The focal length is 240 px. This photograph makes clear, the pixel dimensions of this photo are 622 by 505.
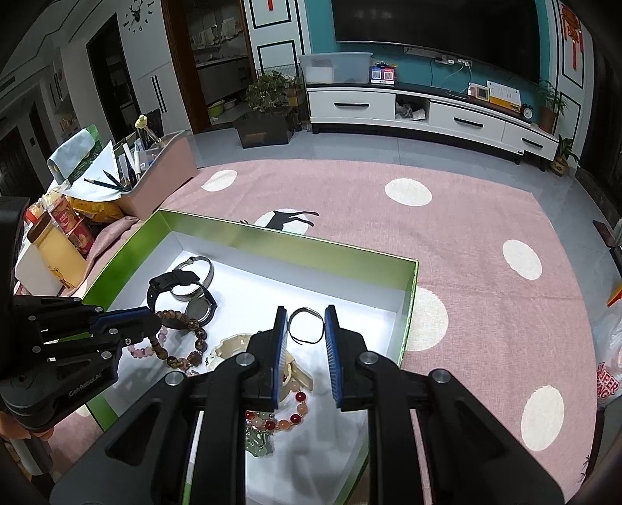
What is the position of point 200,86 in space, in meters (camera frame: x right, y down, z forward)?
(-1.206, -1.868, 2.015)

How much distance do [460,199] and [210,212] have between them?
388 millimetres

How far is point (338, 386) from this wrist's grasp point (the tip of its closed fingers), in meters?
0.062

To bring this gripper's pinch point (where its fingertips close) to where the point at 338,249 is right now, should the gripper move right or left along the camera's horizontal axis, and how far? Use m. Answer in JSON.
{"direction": "right", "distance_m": 0.021}

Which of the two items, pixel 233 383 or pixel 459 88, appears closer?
pixel 233 383

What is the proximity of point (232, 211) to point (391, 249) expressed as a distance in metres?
0.229

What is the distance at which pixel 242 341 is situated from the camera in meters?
0.183

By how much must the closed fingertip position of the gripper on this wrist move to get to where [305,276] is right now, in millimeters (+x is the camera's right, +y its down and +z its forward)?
(-3, -15, 83)

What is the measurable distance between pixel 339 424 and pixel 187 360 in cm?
14.6

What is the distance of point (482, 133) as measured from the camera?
1.191 m

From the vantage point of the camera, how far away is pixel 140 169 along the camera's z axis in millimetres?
349

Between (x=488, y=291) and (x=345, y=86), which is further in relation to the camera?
(x=345, y=86)

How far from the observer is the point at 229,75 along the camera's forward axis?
100.21 inches

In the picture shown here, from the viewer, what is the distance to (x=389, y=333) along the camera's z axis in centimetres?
18.9

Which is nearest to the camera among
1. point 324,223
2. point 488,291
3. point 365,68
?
point 488,291

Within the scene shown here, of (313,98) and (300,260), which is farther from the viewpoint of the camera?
(313,98)

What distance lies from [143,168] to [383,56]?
5.962 feet

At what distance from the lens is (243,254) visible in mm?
228

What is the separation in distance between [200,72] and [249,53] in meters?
1.097

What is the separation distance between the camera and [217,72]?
2.310 metres

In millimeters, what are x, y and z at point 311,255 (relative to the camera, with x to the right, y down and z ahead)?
(3, 2, 188)

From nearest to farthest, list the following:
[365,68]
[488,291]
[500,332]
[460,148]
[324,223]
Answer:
[500,332] → [488,291] → [324,223] → [365,68] → [460,148]

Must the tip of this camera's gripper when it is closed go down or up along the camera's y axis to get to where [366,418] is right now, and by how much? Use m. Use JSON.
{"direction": "down", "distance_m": 0.088}

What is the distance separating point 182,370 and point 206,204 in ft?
0.875

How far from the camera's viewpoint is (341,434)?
13.8 centimetres

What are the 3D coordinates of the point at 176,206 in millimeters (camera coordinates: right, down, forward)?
(-234, -83, 376)

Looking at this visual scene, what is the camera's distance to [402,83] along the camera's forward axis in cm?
134.1
